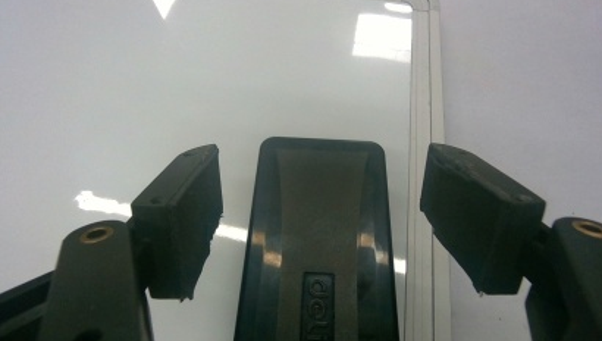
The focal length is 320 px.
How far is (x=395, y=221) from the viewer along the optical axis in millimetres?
143

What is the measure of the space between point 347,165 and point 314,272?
4.2 cm

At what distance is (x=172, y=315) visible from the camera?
127 millimetres

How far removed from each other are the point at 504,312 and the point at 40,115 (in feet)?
0.809

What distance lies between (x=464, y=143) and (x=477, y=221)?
4.36 inches

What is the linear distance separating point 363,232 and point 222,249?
65 mm

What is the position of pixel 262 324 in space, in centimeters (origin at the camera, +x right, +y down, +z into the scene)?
(-1.2, 4.6, 9.5)

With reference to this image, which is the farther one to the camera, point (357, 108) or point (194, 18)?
point (194, 18)

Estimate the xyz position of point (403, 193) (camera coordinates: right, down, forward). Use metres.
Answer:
(0.048, 0.011, 0.150)

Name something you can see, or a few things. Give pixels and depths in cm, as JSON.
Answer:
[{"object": "black eraser", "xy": [317, 235], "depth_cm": 10.8}]

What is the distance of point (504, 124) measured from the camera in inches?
7.15

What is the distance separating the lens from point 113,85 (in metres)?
0.181

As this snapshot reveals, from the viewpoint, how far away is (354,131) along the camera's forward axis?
0.551 feet

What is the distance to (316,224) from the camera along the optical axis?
0.110 meters

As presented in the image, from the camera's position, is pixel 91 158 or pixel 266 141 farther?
pixel 91 158

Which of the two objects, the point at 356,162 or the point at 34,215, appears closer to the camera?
the point at 356,162

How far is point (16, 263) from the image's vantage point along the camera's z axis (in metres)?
0.134

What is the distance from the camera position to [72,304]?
0.051 metres
